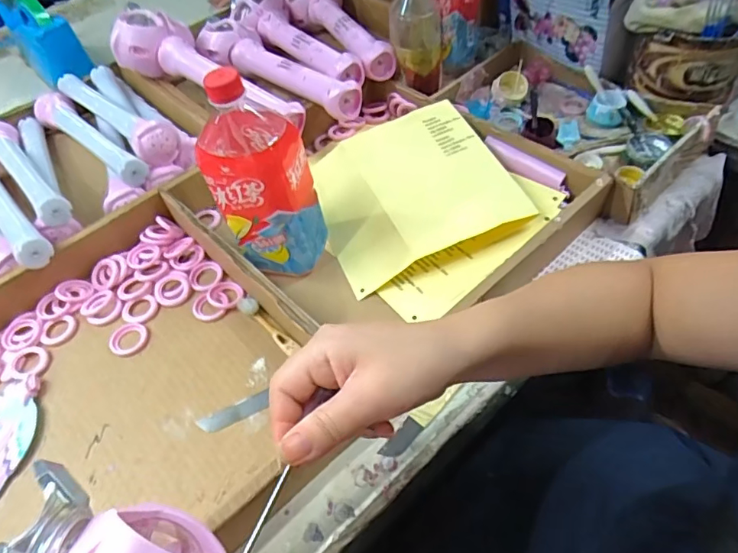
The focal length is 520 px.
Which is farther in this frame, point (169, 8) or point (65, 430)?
point (169, 8)

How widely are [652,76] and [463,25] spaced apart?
24.5cm

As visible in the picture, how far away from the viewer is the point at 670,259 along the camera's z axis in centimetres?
37.9

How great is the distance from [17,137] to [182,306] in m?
0.417

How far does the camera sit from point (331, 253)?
22.90 inches

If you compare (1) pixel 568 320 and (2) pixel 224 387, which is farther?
(2) pixel 224 387

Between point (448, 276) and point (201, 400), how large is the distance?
0.897 feet

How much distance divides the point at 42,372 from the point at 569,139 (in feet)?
2.125

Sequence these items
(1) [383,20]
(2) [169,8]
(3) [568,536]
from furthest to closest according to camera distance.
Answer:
1. (2) [169,8]
2. (1) [383,20]
3. (3) [568,536]

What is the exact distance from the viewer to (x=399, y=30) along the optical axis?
69.5 cm

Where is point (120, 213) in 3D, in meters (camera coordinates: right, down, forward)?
(-0.282, -0.072, 0.589)

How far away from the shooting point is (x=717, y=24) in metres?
0.571

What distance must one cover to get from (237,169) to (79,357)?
0.261m

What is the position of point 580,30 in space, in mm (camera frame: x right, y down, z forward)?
(269, -314, 660)

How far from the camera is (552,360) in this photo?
0.352 m

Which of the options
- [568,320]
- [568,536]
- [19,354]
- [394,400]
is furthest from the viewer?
[19,354]

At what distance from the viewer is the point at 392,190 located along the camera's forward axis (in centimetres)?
57.3

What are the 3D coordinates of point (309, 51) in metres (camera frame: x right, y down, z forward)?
(-0.083, -0.316, 0.727)

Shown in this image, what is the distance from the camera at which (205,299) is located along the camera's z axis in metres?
0.546

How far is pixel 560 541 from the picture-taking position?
0.459 meters

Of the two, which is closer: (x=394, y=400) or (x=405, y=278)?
(x=394, y=400)

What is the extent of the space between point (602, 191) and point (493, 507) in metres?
0.343

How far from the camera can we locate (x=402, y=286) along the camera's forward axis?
1.760 ft
